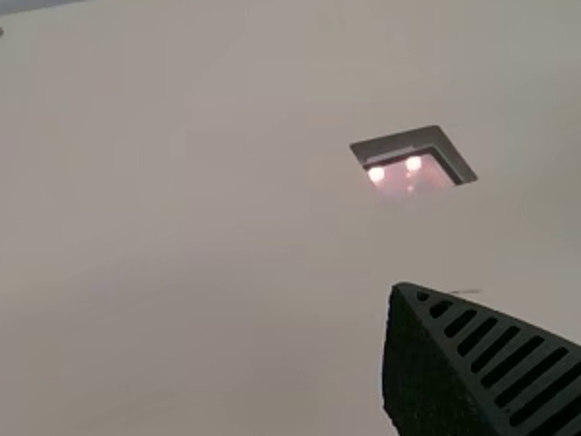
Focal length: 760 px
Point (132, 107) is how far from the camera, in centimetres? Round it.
48

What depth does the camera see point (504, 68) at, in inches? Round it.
21

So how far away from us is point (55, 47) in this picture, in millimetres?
509

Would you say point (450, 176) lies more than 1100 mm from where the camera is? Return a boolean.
False

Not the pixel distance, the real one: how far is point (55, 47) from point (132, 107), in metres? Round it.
0.08

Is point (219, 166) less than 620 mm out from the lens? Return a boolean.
True

